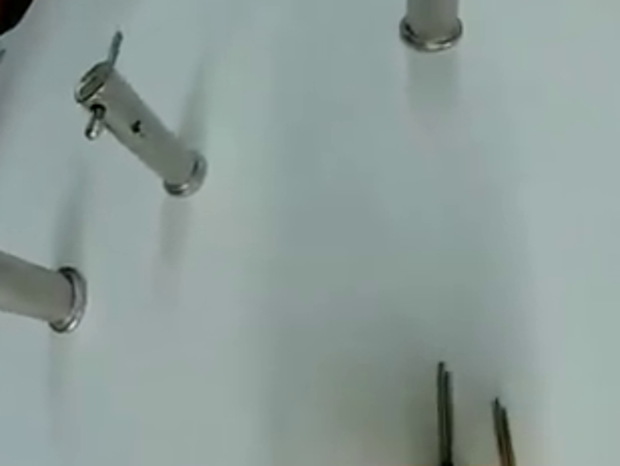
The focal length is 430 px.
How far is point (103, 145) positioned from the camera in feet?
0.605

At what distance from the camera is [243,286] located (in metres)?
0.145

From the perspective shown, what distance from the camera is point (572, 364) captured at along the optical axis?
11.1cm

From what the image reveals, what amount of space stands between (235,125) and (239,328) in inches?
3.10

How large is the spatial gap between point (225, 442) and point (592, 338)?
0.127 metres

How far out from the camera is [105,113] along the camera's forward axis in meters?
0.107

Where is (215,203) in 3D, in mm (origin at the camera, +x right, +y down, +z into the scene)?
(-36, -11, 158)

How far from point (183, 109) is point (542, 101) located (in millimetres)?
147

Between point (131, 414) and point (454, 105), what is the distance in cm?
16.6

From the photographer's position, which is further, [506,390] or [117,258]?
[117,258]

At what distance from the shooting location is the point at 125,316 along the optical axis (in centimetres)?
15.3

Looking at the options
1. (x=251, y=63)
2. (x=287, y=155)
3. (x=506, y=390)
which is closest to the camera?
(x=506, y=390)

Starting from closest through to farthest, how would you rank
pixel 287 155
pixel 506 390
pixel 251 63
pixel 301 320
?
1. pixel 506 390
2. pixel 301 320
3. pixel 287 155
4. pixel 251 63

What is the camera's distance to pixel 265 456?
125mm

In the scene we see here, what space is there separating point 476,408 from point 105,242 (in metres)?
0.155

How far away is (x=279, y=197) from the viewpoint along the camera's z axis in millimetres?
152

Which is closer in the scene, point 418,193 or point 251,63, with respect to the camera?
point 418,193

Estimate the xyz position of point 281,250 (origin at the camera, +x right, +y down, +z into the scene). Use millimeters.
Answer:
(-10, 6, 145)

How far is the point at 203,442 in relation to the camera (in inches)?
5.17

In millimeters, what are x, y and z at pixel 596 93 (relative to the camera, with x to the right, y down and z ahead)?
(110, -61, 138)

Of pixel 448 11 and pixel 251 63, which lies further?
pixel 251 63

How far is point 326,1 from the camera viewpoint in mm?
182

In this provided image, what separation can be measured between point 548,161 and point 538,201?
1.7cm
